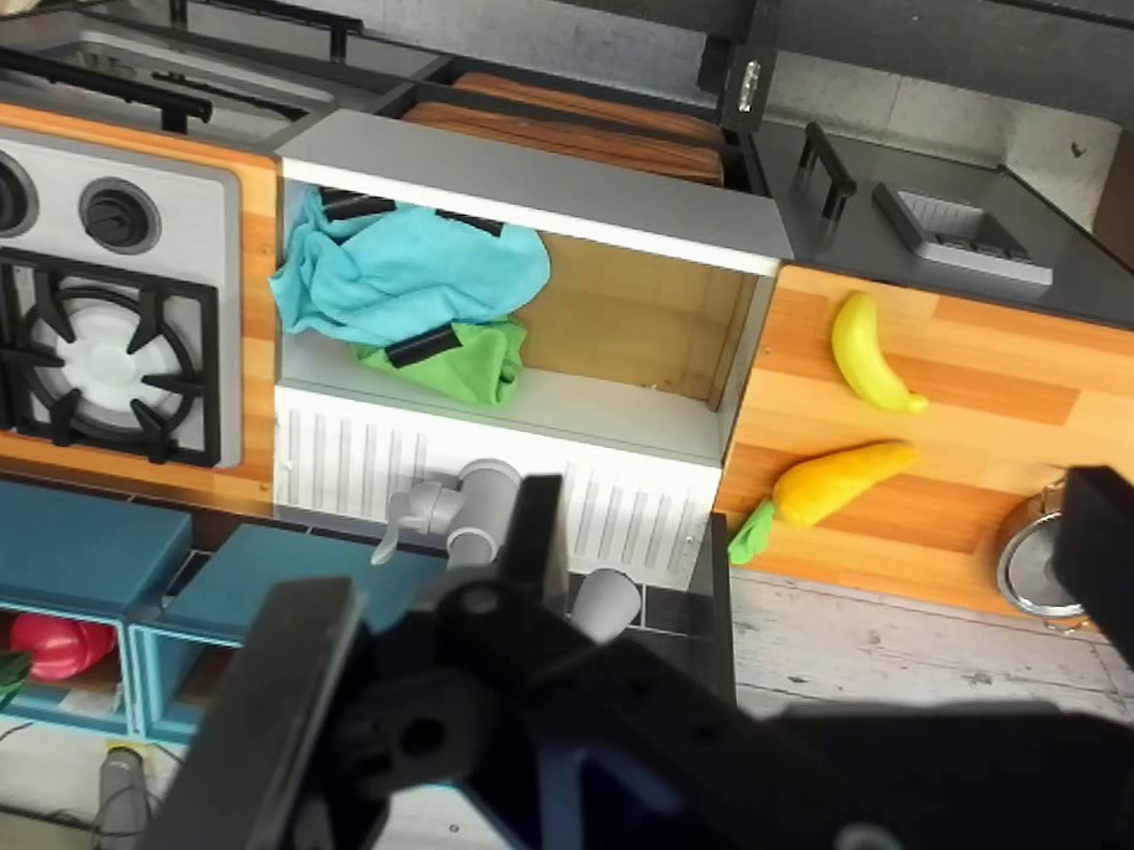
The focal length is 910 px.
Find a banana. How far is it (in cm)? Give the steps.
Location: (861, 355)
Opposite edges: (839, 304), (897, 412)
Size in the image = sqrt((897 - 839)^2 + (412 - 304)^2) = 123 px
Physical size: about 9.0 cm
Distance = focal length * physical size / size in the image = 910 * 9.0 / 123 = 66.6 cm
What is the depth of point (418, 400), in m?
0.689
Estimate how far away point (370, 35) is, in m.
1.121
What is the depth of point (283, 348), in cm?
67.4
